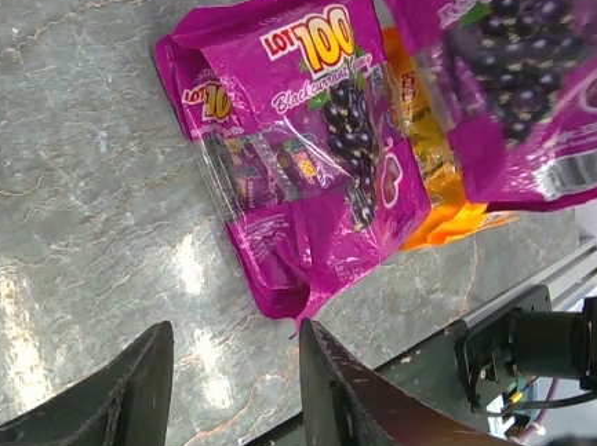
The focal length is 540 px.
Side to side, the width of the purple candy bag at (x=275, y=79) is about 0.119 m.
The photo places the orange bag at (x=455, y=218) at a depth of 0.363 m.
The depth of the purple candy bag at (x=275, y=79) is 0.262 m.
